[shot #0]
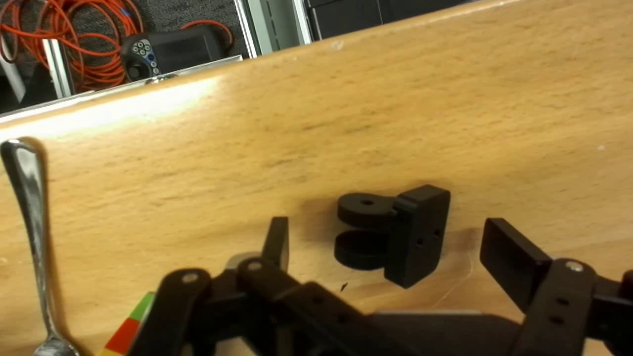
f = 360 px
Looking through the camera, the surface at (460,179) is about 0.16 m away.
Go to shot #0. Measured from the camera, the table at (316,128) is 0.16 m away.
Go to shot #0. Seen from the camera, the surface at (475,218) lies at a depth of 0.17 m.
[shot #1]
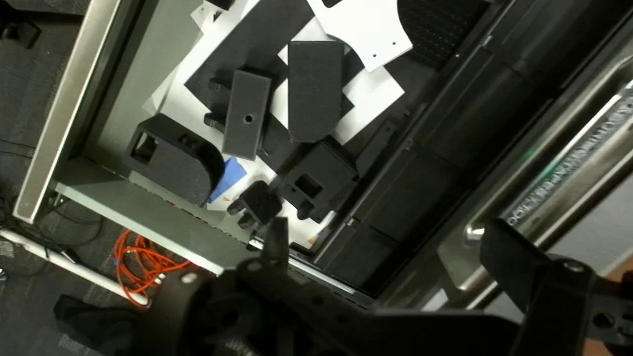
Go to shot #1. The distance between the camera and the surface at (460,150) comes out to 0.32 m.
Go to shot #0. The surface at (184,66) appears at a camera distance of 1.01 m.
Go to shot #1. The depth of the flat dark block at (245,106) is 0.31 m.
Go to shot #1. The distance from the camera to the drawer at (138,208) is 0.35 m.
